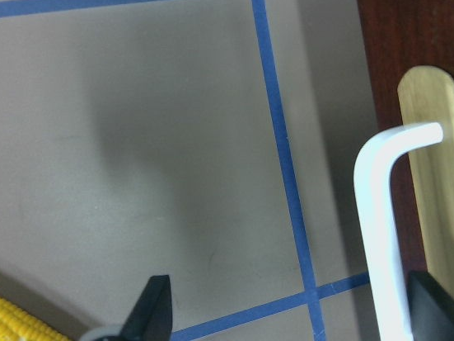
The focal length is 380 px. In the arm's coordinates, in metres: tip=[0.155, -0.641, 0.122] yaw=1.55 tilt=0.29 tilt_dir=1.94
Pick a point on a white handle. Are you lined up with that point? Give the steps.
White handle: at (378, 155)
Where the gripper would land: (229, 223)
Offset right in the image ≈ 0.022 m
Offset up in the image ≈ 0.053 m
Image right, in the arm's axes = (cos(yaw), sin(yaw)) = (cos(1.55), sin(1.55)) = (0.021, 1.000)
Image up, in the arm's axes = (-sin(yaw), cos(yaw)) = (-1.000, 0.021)
Move = offset right × image right + offset up × image up = 0.022 × (0.021, 1.000) + 0.053 × (-1.000, 0.021) = (-0.053, 0.023) m
Goal = tip + move = (0.155, -0.641) + (-0.053, 0.023) = (0.102, -0.618) m
Length of the move = √((-0.053)² + 0.023²) = 0.058 m
Lined up (within 0.02 m)? 0.058 ≥ 0.02, so no
